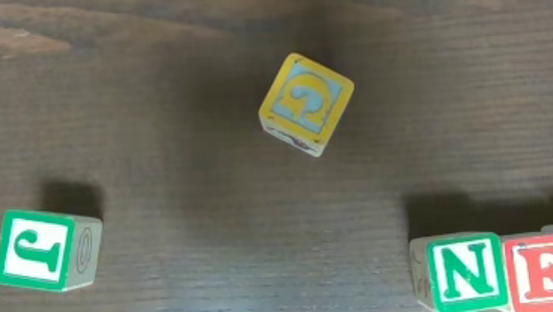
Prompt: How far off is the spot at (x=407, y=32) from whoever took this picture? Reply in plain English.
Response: Relative to the camera, the spot at (x=407, y=32) sits at a depth of 23.4 centimetres.

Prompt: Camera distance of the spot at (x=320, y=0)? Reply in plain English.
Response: The camera is separated from the spot at (x=320, y=0) by 23.8 centimetres.

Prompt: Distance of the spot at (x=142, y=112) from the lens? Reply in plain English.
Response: The spot at (x=142, y=112) appears at a camera distance of 23.3 centimetres.

